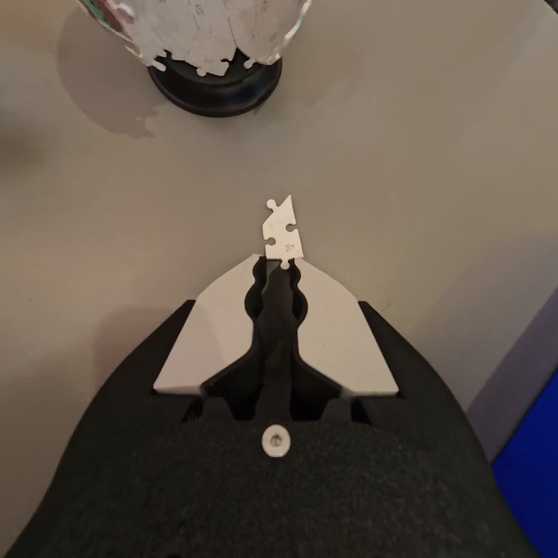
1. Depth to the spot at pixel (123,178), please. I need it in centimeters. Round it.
14 centimeters.
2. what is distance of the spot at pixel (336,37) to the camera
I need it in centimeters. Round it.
It's 17 centimeters away.
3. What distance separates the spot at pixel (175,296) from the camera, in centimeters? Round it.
Estimated at 14 centimeters.
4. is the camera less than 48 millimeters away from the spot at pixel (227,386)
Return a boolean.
False
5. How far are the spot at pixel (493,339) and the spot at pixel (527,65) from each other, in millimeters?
Best guess: 218 millimeters.
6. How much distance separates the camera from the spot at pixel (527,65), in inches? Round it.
The depth is 7 inches.
